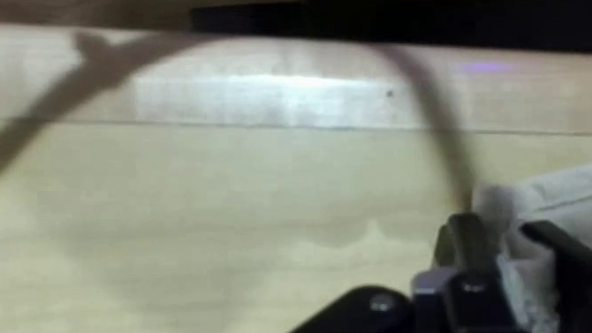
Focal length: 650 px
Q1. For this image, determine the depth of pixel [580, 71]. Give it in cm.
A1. 17.4 cm

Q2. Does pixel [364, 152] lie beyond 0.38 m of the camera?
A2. no

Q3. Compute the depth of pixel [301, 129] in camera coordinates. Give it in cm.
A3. 16.8 cm

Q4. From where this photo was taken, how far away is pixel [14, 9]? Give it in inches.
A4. 36.5 in

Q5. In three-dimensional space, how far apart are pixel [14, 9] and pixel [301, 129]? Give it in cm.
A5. 86.5 cm

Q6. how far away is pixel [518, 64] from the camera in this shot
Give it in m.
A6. 0.174 m

